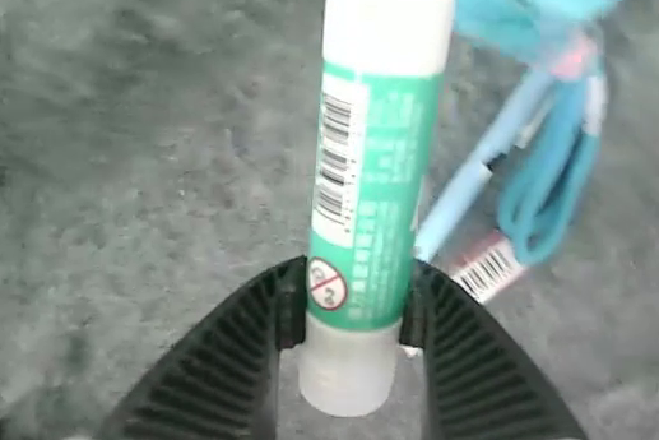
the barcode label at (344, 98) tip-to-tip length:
3 cm
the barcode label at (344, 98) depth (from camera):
10 cm
